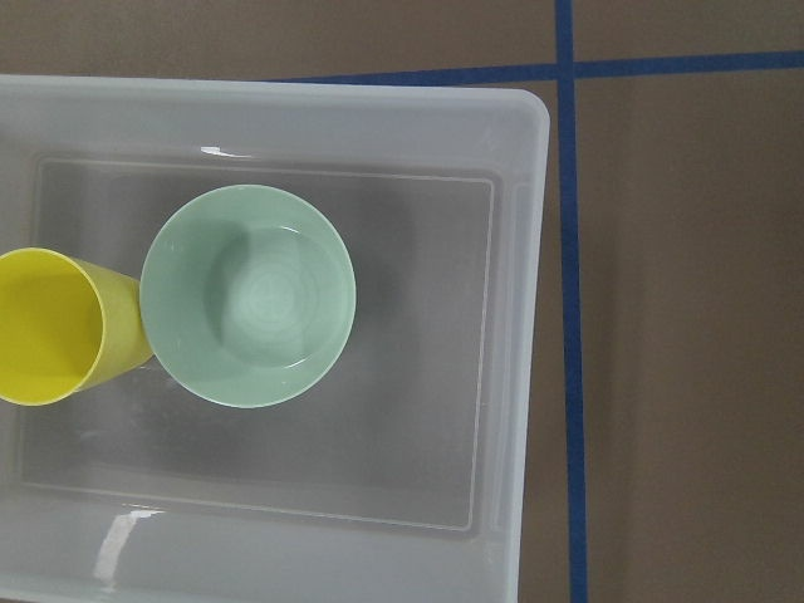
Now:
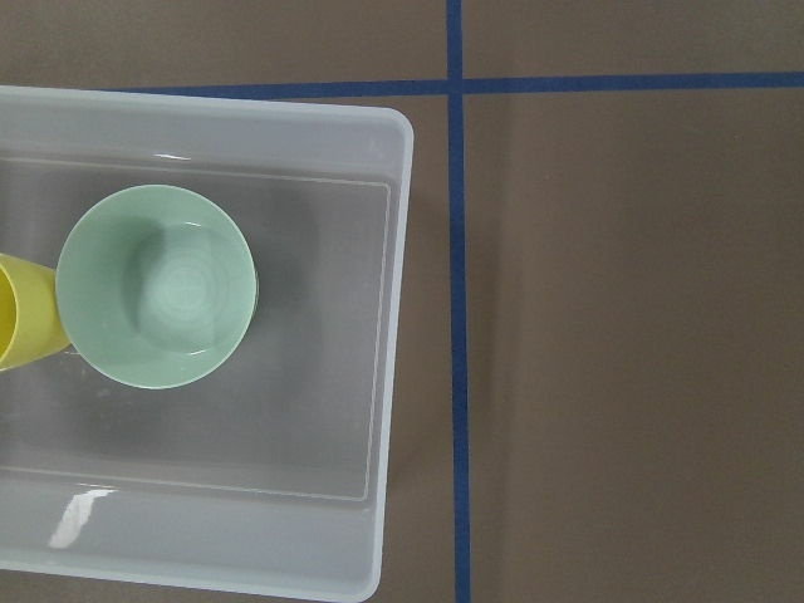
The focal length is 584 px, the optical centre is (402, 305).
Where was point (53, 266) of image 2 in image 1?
[134, 275]
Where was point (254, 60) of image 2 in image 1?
[343, 49]
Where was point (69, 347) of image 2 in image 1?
[152, 360]
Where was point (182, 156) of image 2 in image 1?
[270, 154]
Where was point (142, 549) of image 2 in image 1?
[236, 585]
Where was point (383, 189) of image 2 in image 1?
[486, 185]
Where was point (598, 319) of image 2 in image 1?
[733, 328]
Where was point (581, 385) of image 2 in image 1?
[714, 402]
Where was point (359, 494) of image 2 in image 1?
[462, 523]
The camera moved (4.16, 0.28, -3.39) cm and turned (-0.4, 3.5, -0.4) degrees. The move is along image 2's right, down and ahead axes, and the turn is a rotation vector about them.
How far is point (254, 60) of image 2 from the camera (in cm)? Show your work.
Match in image 1: (343, 49)
Lens distortion: small
With the camera's turn undone = (343, 49) rotated by (0.4, -3.5, 0.4) degrees = (308, 42)
Parallax in x = 308 - 254 = 54 px
Pixels from centre = 308 - 402 = -94 px
Depth = (focal length · move right - pixels from centre · move ahead) / parallax = (584 · 4.16 - (-94) · (-3.39)) / 54 = (2429.44 - 318.66) / 54 = 2110.78 / 54 = 39.1 cm
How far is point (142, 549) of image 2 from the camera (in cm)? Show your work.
Match in image 1: (236, 585)
Lens distortion: small
With the camera's turn undone = (236, 585) rotated by (0.4, -3.5, 0.4) degrees = (195, 584)
Parallax in x = 195 - 142 = 53 px
Pixels from centre = 195 - 402 = -207 px
Depth = (focal length · move right - pixels from centre · move ahead) / parallax = (584 · 4.16 - (-207) · (-3.39)) / 53 = (2429.44 - 701.73) / 53 = 1727.71 / 53 = 32.6 cm
